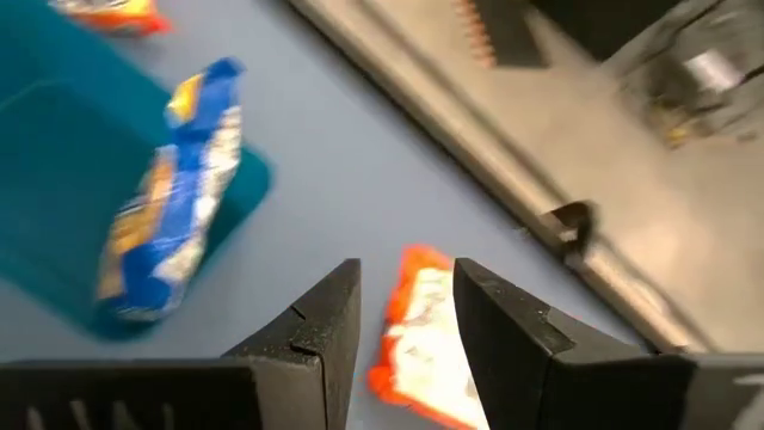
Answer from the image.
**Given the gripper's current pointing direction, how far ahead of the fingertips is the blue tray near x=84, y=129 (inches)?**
6.6

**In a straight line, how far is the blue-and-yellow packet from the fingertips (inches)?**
3.9

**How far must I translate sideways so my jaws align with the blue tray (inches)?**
8.3 left

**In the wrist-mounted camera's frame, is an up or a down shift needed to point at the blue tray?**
up

